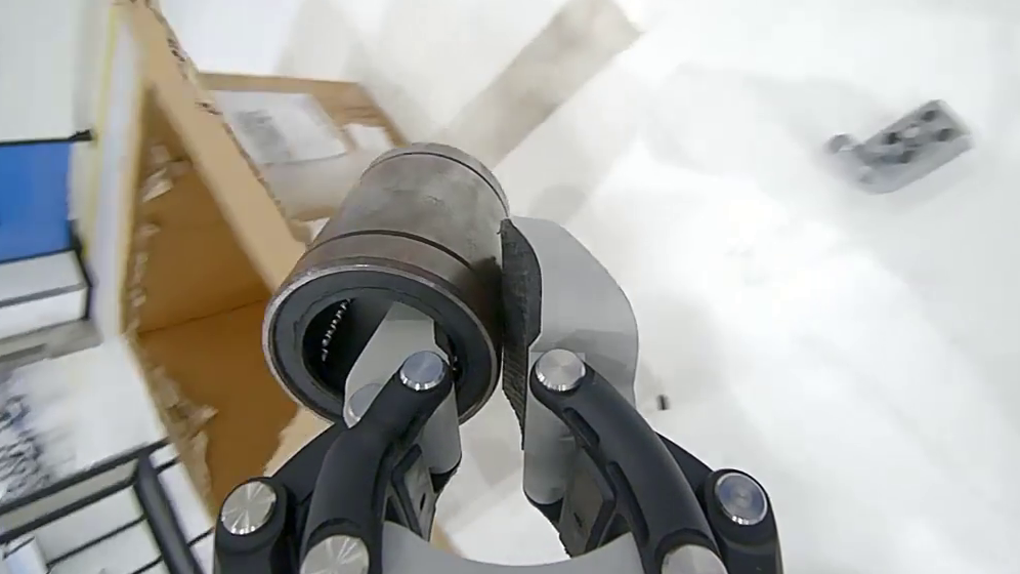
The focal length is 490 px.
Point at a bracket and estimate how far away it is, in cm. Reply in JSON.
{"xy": [900, 147], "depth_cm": 19.7}
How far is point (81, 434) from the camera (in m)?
4.25
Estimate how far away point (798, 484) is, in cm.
26.3
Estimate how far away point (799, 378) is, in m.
0.25
